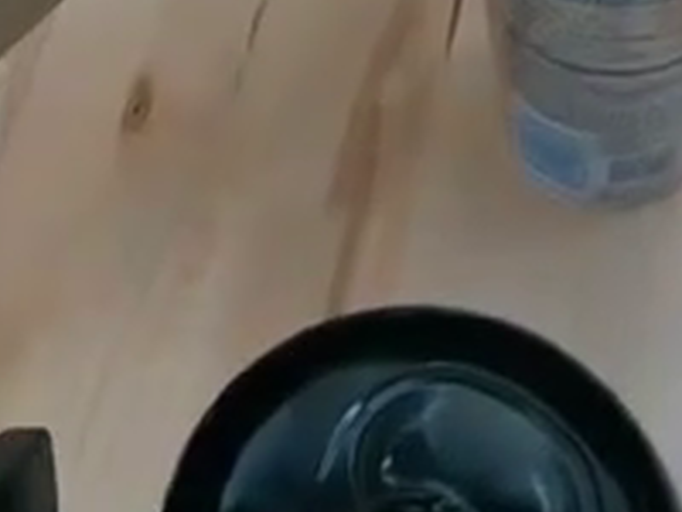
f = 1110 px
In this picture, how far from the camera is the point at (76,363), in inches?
11.5

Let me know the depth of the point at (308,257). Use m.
0.288

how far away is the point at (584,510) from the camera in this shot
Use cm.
11.1

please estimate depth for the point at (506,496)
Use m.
0.112

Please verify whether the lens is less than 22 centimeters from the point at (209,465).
yes

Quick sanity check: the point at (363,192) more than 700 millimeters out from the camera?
no

